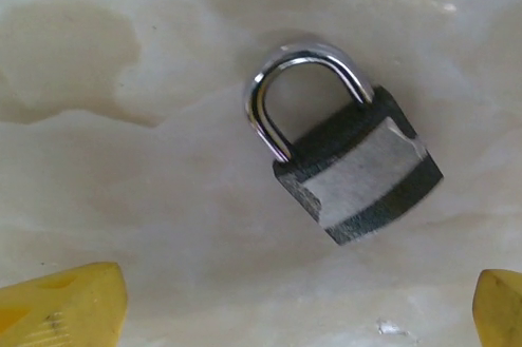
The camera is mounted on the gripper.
The padlock at (x=357, y=174) lands on which side, left or right, if the image is flipped top-to-bottom?

right

Is a left pan the correct fix for the padlock at (x=357, y=174) being off-centre?

no

With scissors working down from the picture's top, which of the padlock at (x=357, y=174) or the shiny silver shackle at (x=304, y=53) do they reach first?

the shiny silver shackle

